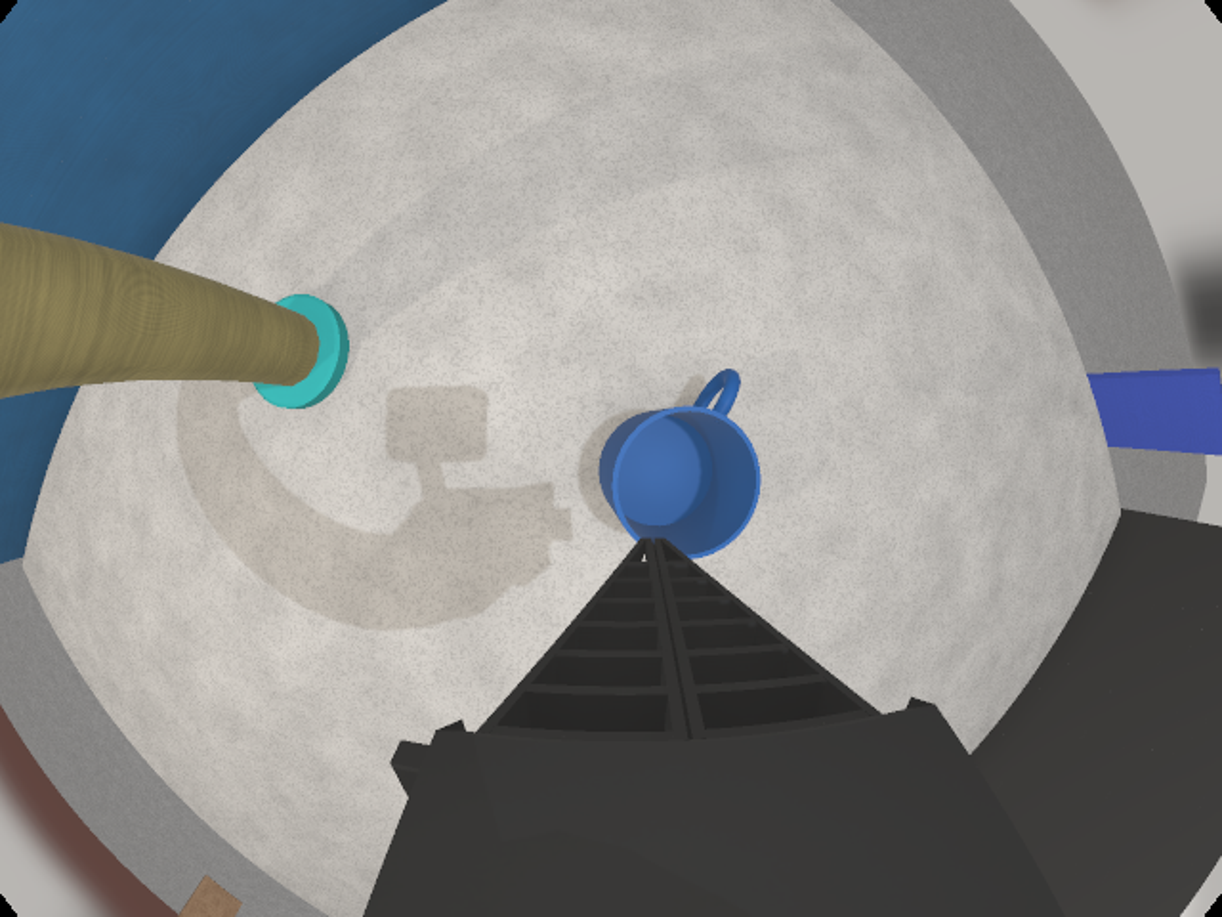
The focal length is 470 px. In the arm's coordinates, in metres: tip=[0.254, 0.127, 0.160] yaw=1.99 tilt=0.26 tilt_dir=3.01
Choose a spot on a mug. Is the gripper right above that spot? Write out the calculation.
Mug: at (684, 472)
Going straight down, the gripper lands at: (613, 495)
Gap right in the picture: about 0.064 m
Gap up in the picture: about 0.003 m
Picture right, in the arm's axes = (cos(yaw), sin(yaw)) = (cos(1.99), sin(1.99)) = (-0.407, 0.913)
Picture up, in the arm's axes = (-sin(yaw), cos(yaw)) = (-0.913, -0.407)
Move = gap right * picture right + gap up * picture up = 0.064 * (-0.407, 0.913) + 0.003 * (-0.913, -0.407) = (-0.029, 0.057) m
Goal = tip + move = (0.254, 0.127) + (-0.029, 0.057) = (0.225, 0.184) m
Distance to move = sqrt((-0.029)^2 + 0.057^2) = 0.064 m
Lined up (within 0.02 m)? 0.064 >= 0.02, so no
